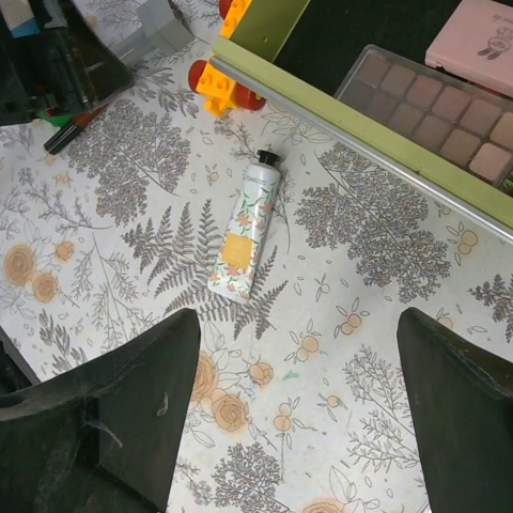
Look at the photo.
If this photo were printed on thin paper and viewed from the front, which side would the eyeshadow palette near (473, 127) be on, right or left?
Answer: right
If the centre marker had to be moved to sit on the pink compact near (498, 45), should the marker go right or left?
Answer: right
Seen from the wrist camera, should the robot steer its gripper left or right to approach the pink compact?
Answer: right
